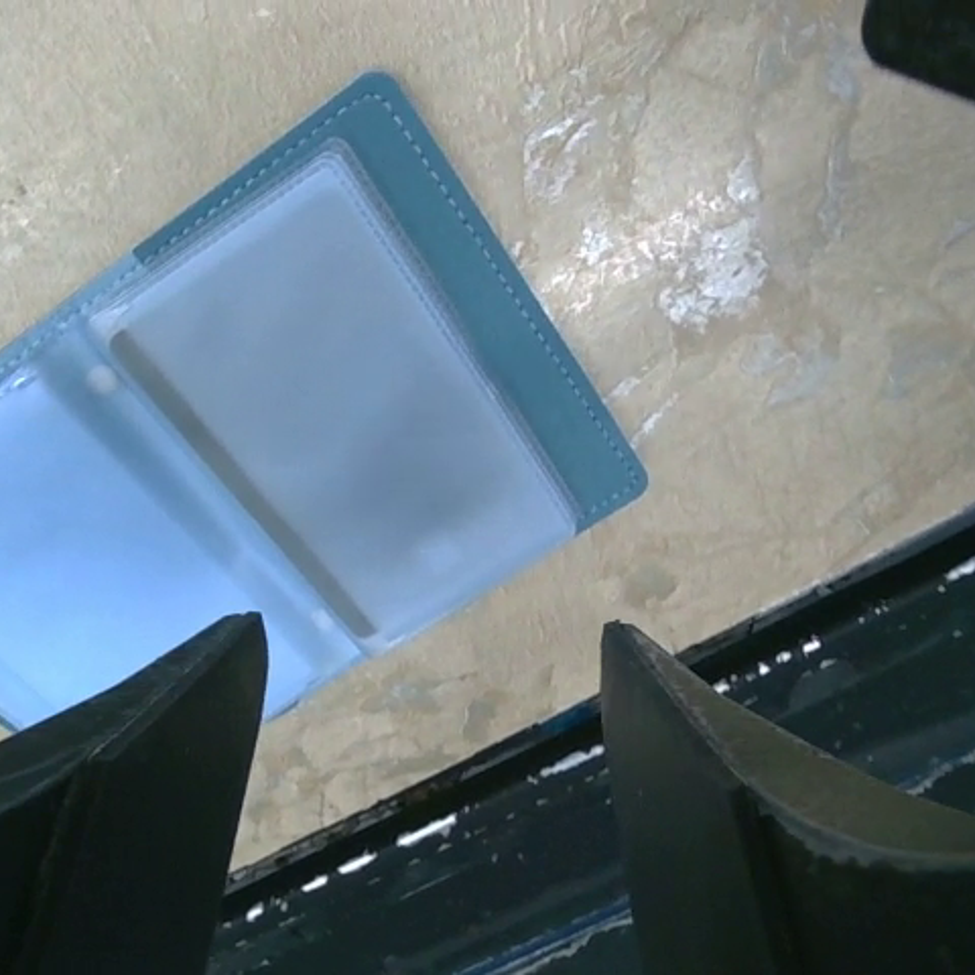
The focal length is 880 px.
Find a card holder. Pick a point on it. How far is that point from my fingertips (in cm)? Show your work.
Where the fingertips would meet: pixel (429, 639), depth ≈ 14.8 cm
Card holder: pixel (293, 431), depth ≈ 17.8 cm
Ahead = object depth - fingertip depth = 17.8 - 14.8 = 3.0 cm
Right of the fingertips ≈ -2.9 cm
Down from the fingertips ≈ -3.7 cm
Total distance = √(ahead² + right² + down²) = √(3.0² + (-2.9)² + (-3.7)²) = 5.6 cm
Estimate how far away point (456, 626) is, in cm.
21.8
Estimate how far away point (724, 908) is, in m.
0.08
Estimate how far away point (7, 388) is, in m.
0.17
